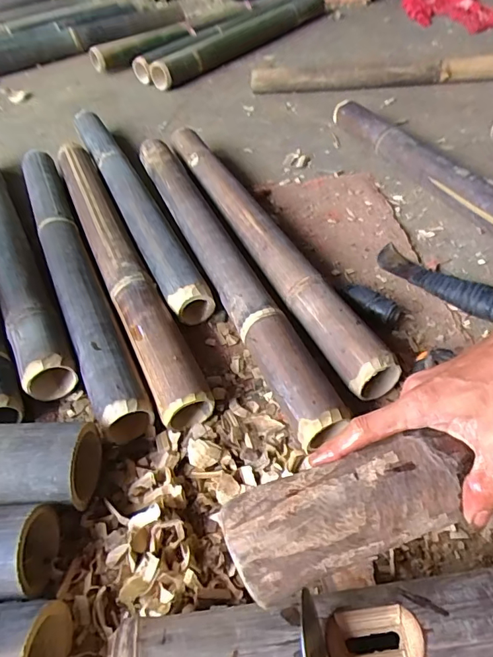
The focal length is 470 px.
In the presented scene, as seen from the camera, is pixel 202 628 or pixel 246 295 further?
pixel 246 295

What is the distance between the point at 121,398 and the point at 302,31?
4.087 ft

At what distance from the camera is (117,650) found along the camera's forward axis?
0.964 feet

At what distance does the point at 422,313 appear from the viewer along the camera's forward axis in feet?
1.99

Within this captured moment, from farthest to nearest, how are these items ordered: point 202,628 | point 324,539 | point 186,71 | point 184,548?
point 186,71
point 184,548
point 202,628
point 324,539

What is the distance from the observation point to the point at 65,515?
0.45 metres

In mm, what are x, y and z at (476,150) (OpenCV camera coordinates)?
(424, -328, 855)

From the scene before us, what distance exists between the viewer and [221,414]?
1.713 ft

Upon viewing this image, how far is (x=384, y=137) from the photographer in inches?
32.04

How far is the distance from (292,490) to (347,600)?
0.318 ft

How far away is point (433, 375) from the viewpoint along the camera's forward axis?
1.015 ft

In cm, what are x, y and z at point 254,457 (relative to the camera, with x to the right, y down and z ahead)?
(0.8, 13.4, 48.3)

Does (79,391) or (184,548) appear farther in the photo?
(79,391)

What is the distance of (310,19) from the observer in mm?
1309

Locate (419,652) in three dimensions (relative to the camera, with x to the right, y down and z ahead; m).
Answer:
(0.110, 0.206, 0.296)

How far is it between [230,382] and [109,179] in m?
0.47

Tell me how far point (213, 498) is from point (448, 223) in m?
0.55

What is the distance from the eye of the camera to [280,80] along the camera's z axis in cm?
106.1

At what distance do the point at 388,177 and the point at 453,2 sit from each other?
31.03 inches

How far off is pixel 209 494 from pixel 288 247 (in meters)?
0.33

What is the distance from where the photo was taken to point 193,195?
720mm

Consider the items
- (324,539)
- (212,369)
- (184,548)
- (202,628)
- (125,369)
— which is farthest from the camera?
(212,369)
